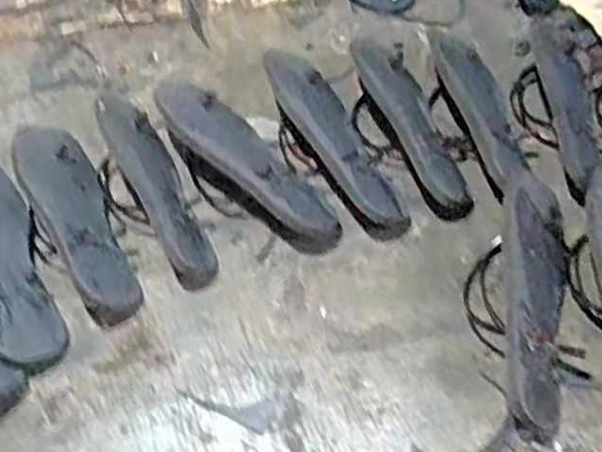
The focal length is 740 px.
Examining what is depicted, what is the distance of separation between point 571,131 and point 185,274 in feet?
1.40

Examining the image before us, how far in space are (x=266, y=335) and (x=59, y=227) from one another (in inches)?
8.78

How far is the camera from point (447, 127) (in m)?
0.83

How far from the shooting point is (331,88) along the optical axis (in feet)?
2.92

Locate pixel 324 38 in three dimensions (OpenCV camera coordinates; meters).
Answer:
(0.029, -0.236, 0.929)

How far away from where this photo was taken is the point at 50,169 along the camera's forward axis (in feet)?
2.47

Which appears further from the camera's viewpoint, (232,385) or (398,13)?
(398,13)

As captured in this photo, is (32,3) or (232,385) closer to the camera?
(232,385)

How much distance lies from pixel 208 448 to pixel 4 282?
9.75 inches

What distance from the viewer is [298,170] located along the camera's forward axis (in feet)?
2.63

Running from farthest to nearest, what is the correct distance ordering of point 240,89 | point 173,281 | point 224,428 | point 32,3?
point 32,3
point 240,89
point 173,281
point 224,428

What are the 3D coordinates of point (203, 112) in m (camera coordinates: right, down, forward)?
(-0.107, -0.124, 0.813)

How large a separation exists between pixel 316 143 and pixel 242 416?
286 millimetres

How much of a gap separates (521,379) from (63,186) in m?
0.47

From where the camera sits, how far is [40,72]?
3.045 feet

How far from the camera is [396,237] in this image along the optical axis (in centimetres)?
73.4

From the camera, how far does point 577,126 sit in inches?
30.28

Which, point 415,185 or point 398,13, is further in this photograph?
point 398,13

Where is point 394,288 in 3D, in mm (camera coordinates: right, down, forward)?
(90, 61, 710)

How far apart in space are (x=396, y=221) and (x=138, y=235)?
10.50 inches

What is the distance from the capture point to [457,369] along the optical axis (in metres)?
0.66

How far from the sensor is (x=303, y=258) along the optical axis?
74.3 centimetres

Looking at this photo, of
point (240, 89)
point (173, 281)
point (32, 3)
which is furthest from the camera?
point (32, 3)
